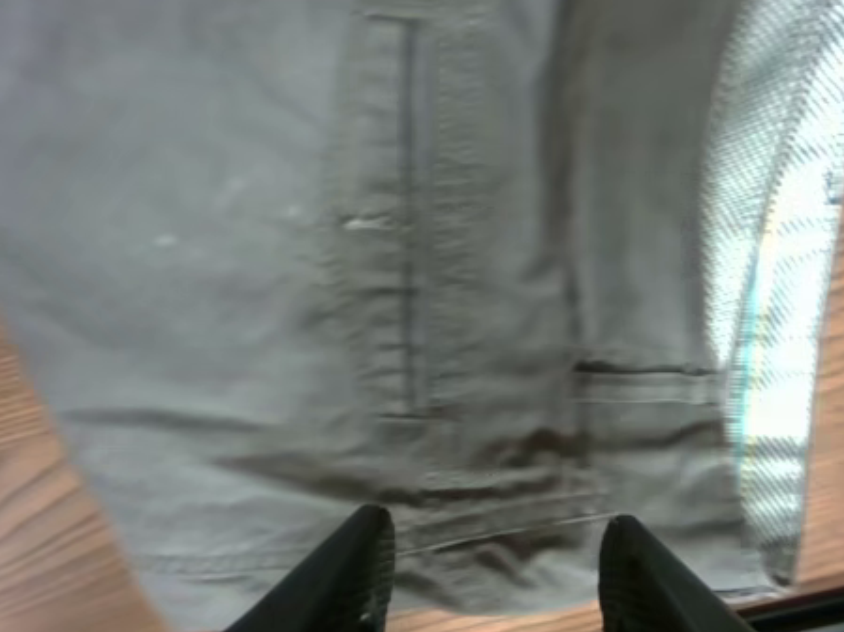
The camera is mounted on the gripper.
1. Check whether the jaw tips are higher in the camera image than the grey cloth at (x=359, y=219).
no
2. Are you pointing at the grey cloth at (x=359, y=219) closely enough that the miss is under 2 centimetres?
no
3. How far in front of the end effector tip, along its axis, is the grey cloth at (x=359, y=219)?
roughly 14.3 centimetres
